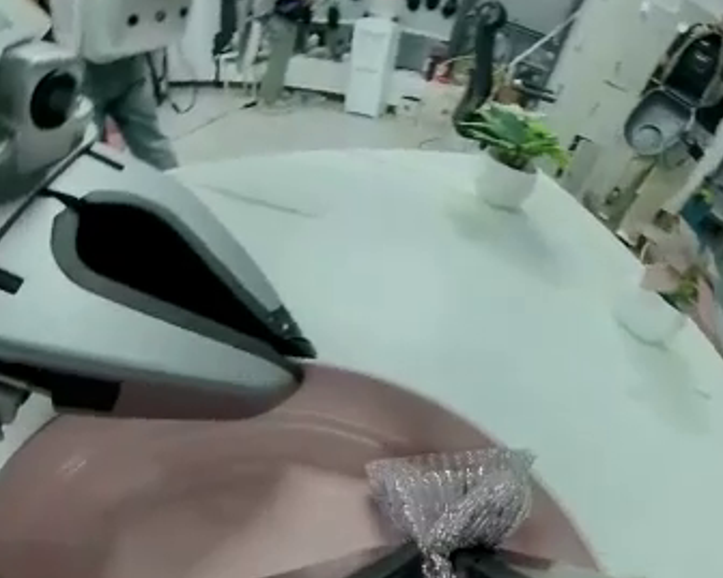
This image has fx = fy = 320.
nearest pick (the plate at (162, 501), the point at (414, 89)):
plate at (162, 501)
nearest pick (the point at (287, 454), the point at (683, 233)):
point at (287, 454)
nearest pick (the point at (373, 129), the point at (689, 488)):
point at (689, 488)
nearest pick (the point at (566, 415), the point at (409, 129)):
point at (566, 415)
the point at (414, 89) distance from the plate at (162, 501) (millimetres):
3281
